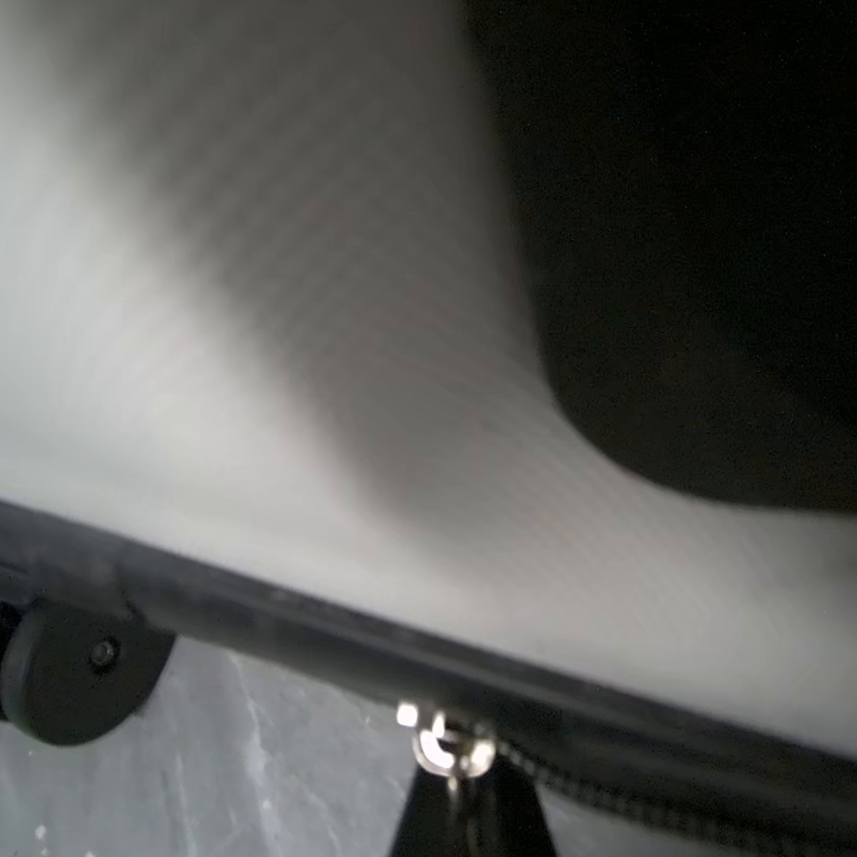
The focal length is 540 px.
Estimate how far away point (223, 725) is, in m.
0.201
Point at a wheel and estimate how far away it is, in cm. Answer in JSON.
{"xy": [79, 662], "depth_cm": 17.0}
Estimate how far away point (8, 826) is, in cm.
20.4
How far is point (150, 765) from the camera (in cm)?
20.1
